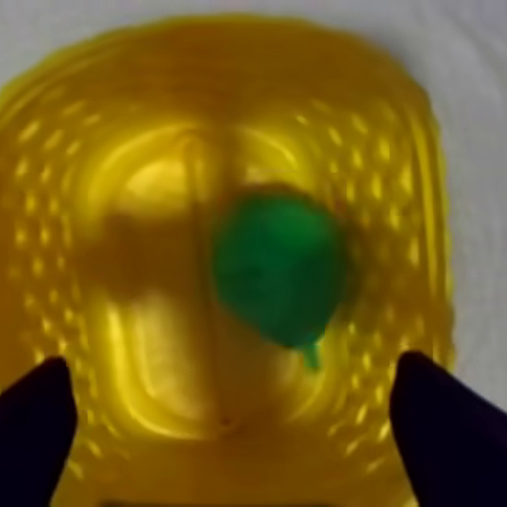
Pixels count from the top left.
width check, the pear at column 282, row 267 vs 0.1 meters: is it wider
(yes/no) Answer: No.
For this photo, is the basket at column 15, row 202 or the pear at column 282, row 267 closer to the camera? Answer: The basket.
